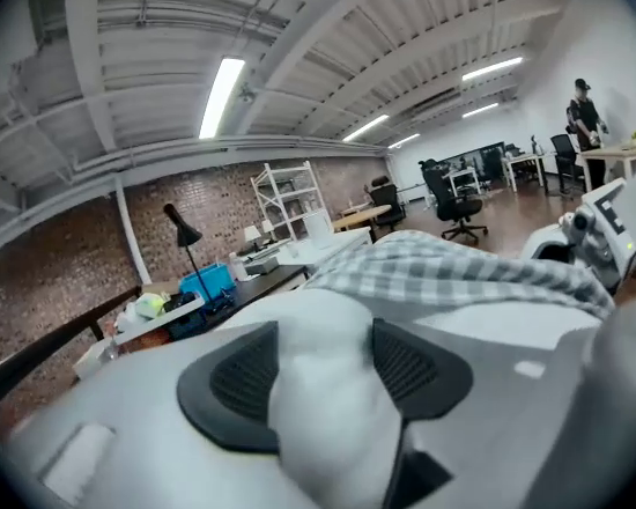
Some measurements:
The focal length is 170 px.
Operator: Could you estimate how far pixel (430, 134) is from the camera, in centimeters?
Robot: About 395.6 cm.
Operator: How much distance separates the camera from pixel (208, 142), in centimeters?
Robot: 216.0 cm or so.
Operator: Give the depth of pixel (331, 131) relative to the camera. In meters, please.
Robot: That's 3.858 m.
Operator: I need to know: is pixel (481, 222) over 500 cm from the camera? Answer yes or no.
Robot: no
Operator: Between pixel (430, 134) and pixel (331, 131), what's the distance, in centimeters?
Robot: approx 308.2 cm
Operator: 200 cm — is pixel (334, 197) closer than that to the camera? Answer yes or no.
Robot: no
